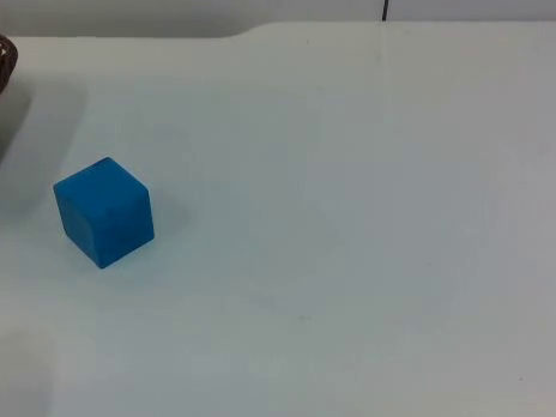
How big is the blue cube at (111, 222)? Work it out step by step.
Real span ≈ 6.5 cm
Edge pixels: (85, 169), (127, 252)
Apparent span = √((127 - 85)² + (252 - 169)²) = 93 px
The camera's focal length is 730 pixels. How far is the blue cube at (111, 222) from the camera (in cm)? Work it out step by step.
Distance = focal length · real span / apparent span = 730 · 6.5 / 93 = 51.0 cm
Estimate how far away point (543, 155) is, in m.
0.578
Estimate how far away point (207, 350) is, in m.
0.474
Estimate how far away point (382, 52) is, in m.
0.685
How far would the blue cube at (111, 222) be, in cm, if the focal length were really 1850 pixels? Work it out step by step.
Distance = focal length · real span / apparent span = 1850 · 6.5 / 93 = 129.3 cm
